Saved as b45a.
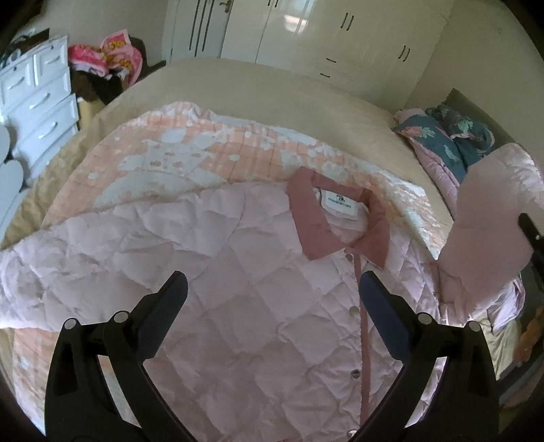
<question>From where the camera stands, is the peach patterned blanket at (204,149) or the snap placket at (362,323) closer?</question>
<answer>The snap placket</answer>
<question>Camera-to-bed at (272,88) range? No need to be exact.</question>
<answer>Approx. 84 centimetres</answer>
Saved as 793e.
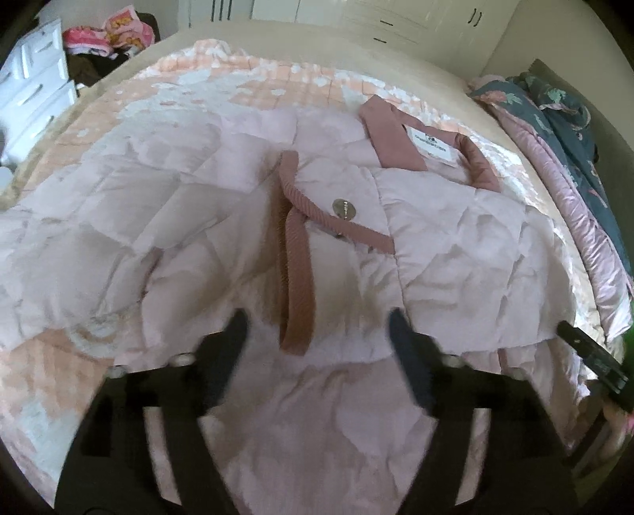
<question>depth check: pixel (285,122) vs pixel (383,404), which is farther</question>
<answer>Pixel (285,122)</answer>
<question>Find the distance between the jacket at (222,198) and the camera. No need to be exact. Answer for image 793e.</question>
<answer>Approx. 16 centimetres</answer>
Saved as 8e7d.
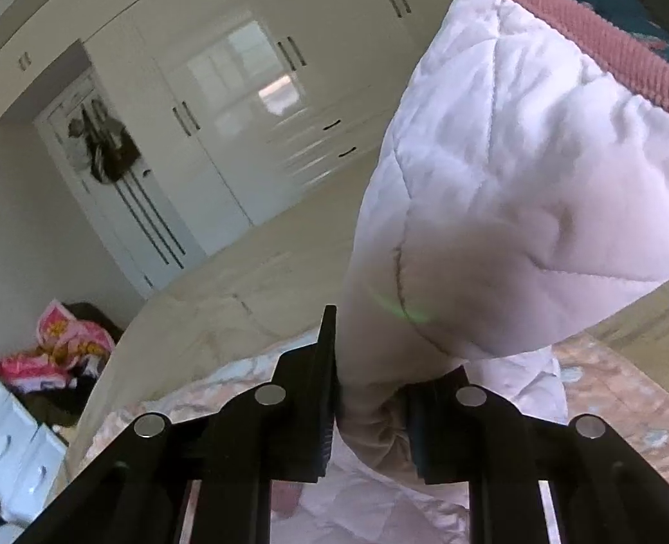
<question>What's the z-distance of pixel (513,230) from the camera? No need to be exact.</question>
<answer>Approx. 6 centimetres</answer>
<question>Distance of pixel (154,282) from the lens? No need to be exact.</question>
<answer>Approx. 336 centimetres</answer>
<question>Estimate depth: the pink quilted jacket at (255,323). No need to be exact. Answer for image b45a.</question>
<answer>Approx. 24 centimetres</answer>
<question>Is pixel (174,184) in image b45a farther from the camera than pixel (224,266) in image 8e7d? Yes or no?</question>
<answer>No</answer>
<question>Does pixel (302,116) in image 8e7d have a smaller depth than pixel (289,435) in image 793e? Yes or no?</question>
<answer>No</answer>
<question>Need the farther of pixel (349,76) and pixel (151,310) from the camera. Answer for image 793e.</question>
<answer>Pixel (349,76)</answer>
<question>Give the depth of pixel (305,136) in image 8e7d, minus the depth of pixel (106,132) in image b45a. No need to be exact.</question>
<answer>208 centimetres</answer>
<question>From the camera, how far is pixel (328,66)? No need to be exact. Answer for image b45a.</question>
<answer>Approx. 187 centimetres</answer>
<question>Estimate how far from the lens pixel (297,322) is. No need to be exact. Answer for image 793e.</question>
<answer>Approx. 11 centimetres</answer>
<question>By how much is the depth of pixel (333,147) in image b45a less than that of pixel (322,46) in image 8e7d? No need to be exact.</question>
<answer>160 centimetres</answer>
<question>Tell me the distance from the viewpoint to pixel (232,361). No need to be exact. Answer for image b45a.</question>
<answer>Approx. 20 centimetres</answer>
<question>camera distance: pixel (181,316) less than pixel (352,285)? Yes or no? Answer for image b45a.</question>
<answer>Yes</answer>
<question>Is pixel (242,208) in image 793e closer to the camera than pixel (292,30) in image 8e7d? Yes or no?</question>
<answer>Yes</answer>
